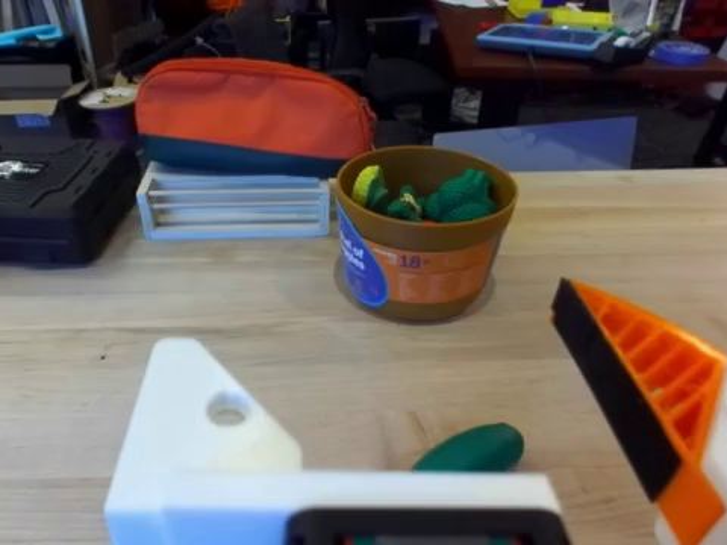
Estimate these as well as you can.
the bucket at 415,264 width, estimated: 11.9cm.
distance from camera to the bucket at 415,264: 40.4cm.
